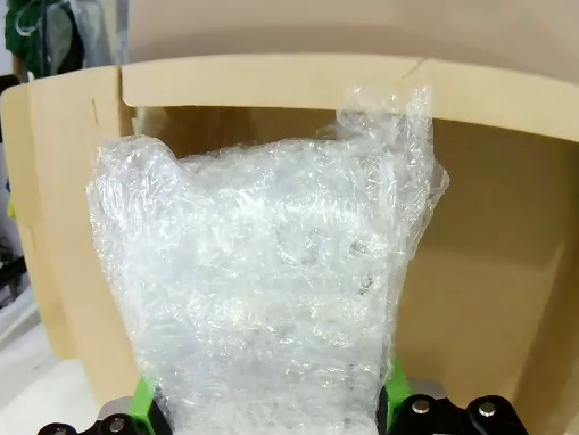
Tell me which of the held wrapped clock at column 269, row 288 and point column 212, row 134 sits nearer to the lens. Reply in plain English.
Of the two, the held wrapped clock at column 269, row 288 and point column 212, row 134, the one nearest the camera is the held wrapped clock at column 269, row 288.
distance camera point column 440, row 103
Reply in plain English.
Point column 440, row 103 appears at a camera distance of 9.2 centimeters.
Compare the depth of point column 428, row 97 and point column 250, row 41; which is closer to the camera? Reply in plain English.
Checking point column 428, row 97 against point column 250, row 41, the one with less depth is point column 428, row 97.
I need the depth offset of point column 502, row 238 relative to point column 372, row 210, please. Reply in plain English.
Relative to point column 372, row 210, point column 502, row 238 is further back by 9.4 centimeters.
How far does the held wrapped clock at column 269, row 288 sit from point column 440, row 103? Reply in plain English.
Point column 440, row 103 and the held wrapped clock at column 269, row 288 sit about 6.0 centimeters from each other.
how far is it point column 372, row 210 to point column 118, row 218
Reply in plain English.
As the crow flies, point column 372, row 210 to point column 118, row 218 is 6.0 centimeters.
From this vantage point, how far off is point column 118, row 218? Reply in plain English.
The distance from the camera to point column 118, row 218 comes out to 9.5 centimeters.
